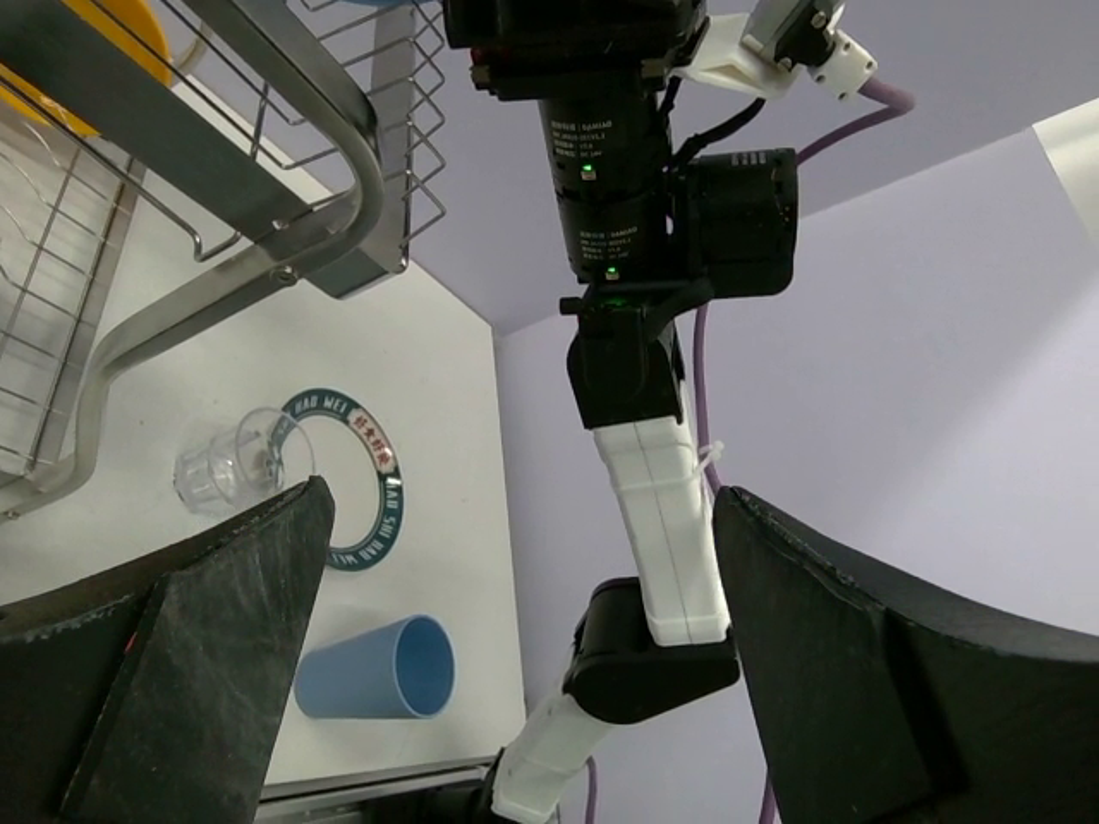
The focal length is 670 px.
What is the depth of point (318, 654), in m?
0.62
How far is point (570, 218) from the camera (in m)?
0.34
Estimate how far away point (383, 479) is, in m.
0.80
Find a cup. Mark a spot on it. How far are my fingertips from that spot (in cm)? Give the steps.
Where the fingertips would meet: at (520, 496), depth ≈ 14.9 cm
Cup: at (390, 670), depth ≈ 54.9 cm
Ahead = object depth − fingertip depth = 54.9 − 14.9 = 40.0 cm
Right of the fingertips ≈ -12.2 cm
Down from the fingertips ≈ 19.1 cm
Straight-line distance = √(ahead² + right² + down²) = √(40.0² + (-12.2)² + 19.1²) = 46.0 cm
